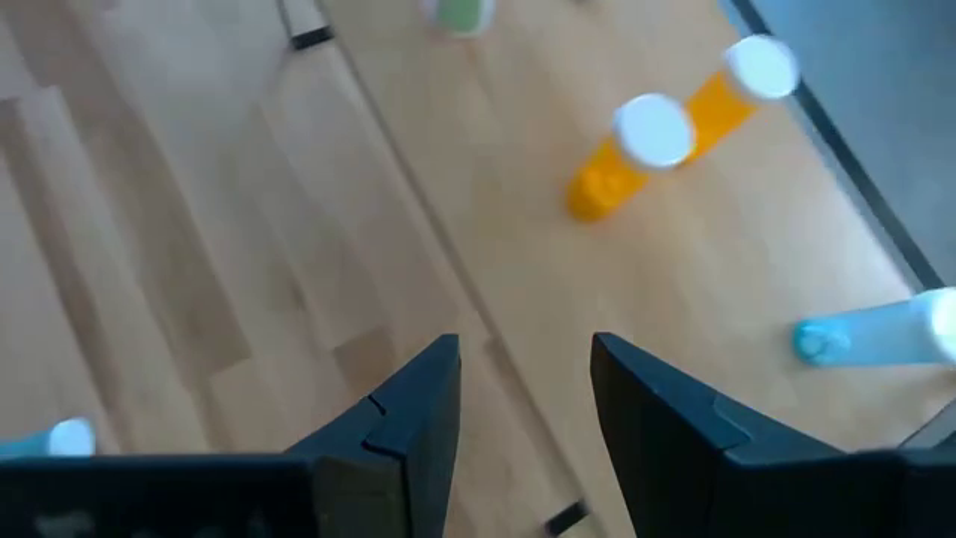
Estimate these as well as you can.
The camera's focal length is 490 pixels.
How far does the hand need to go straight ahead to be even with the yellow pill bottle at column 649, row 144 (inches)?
2.6 inches
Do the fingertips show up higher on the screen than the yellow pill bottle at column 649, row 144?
no
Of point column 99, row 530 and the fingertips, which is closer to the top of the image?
the fingertips
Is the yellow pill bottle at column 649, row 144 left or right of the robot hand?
right
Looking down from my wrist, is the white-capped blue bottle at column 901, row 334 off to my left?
no
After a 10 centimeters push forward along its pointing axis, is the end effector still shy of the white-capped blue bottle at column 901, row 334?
no
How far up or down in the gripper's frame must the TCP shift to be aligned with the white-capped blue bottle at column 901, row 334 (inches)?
down: 1.1 inches
